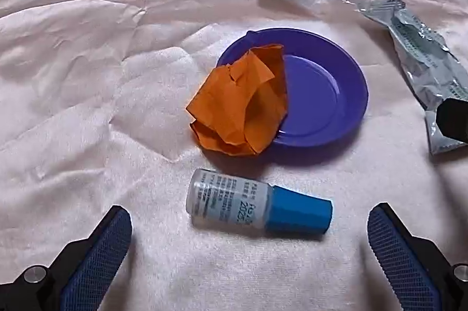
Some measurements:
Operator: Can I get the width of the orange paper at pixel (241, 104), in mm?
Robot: 45
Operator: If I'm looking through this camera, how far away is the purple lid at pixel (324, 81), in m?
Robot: 0.174
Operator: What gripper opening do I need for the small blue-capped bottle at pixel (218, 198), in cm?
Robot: 1.8
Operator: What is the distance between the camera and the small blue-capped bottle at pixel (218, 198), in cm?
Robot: 11.6
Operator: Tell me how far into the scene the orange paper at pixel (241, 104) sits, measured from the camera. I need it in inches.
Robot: 4.9
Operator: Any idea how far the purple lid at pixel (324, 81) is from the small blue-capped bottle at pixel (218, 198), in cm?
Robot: 9.4
